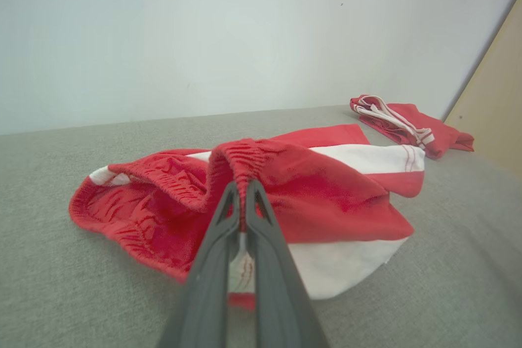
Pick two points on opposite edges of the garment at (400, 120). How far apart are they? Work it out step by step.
Real size ≈ 18.1 cm
Edges: (357, 97), (450, 147)
Size in the image = √((450 − 357)² + (147 − 97)²) = 106 px
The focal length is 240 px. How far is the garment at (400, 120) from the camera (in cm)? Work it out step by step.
Distance from the camera = focal length × real size ÷ size in the image = 240 × 18.1 ÷ 106 = 41.0 cm
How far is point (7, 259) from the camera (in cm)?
15.5
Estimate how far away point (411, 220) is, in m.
0.252
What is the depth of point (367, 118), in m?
0.467
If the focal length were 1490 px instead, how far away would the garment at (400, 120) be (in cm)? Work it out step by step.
Distance from the camera = focal length × real size ÷ size in the image = 1490 × 18.1 ÷ 106 = 254.4 cm
